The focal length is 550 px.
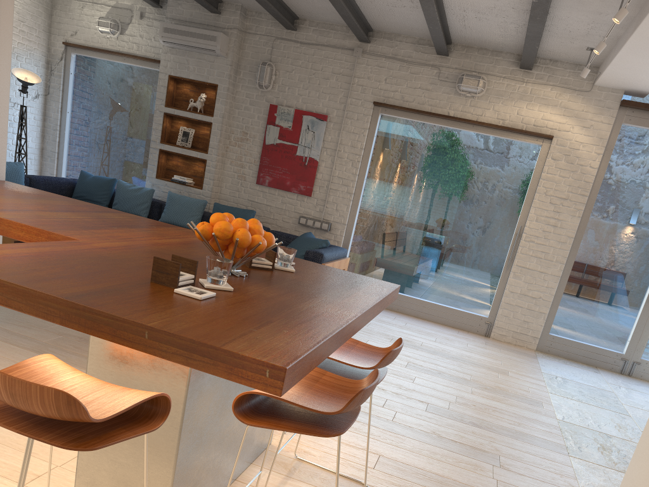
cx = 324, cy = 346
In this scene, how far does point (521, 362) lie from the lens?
227 inches

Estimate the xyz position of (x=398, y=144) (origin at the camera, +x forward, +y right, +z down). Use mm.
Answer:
(6496, 868, -2370)

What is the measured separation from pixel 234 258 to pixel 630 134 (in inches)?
216

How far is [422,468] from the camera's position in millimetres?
2965

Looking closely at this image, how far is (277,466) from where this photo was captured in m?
2.66

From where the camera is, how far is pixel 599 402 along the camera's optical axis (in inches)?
195

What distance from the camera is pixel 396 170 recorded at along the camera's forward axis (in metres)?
6.56

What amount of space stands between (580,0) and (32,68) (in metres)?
6.59

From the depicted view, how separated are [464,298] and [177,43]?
4.56 meters

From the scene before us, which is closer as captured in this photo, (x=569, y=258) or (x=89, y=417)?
(x=89, y=417)

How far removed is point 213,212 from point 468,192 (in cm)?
302

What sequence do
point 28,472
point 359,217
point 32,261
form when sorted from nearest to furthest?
point 32,261
point 28,472
point 359,217

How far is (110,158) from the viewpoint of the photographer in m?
7.60

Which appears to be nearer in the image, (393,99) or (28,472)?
(28,472)

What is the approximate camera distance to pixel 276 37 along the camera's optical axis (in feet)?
21.4

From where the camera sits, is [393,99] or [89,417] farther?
[393,99]

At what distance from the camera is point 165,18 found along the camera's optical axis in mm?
6861

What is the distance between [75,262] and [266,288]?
0.64m

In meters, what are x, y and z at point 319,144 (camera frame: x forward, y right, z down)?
(6.62, -0.06, -2.42)

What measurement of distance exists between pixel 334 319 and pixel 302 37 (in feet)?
19.2

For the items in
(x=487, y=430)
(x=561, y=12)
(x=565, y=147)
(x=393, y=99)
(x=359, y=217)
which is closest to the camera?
(x=487, y=430)

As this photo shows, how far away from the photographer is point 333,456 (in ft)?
9.44

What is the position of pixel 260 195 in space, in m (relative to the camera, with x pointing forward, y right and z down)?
(7.01, -0.82, -1.91)
